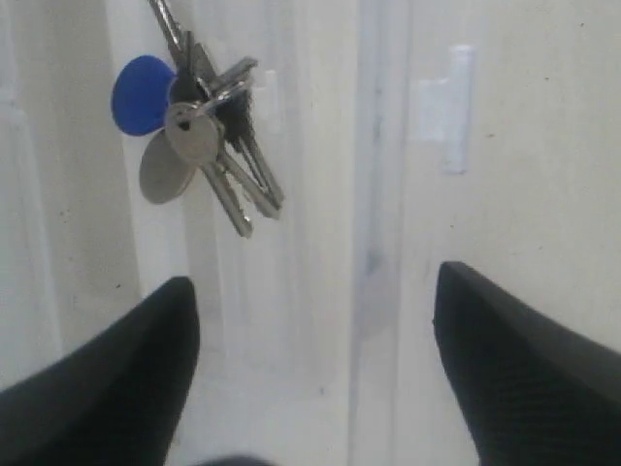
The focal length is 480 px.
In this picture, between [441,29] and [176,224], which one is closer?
[441,29]

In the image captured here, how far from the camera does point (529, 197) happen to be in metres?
0.198

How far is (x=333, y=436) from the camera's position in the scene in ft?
0.867

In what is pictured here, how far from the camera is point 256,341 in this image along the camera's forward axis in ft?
0.927

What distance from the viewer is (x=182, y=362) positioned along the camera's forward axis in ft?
0.356

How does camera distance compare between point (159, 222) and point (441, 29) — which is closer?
point (441, 29)

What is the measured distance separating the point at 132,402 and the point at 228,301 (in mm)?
210

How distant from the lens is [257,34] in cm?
26.0

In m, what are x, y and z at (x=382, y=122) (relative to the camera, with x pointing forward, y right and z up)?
(0.232, 0.036, 0.043)

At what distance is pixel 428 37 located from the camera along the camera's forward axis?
0.217 m

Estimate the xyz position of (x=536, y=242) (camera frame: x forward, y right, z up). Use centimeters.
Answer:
(19.9, 9.4, -1.3)

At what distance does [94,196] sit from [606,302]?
0.304 metres

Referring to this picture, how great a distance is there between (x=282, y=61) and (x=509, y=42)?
0.112m

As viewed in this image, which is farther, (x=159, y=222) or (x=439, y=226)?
(x=159, y=222)

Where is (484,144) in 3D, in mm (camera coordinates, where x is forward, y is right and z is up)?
(206, 75, 29)

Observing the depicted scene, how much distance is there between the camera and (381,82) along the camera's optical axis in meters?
0.230

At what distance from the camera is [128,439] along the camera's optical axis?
0.081 m

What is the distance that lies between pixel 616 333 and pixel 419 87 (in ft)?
0.423

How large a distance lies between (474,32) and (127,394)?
192 millimetres

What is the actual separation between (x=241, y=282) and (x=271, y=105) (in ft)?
0.347

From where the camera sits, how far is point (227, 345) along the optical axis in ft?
0.962
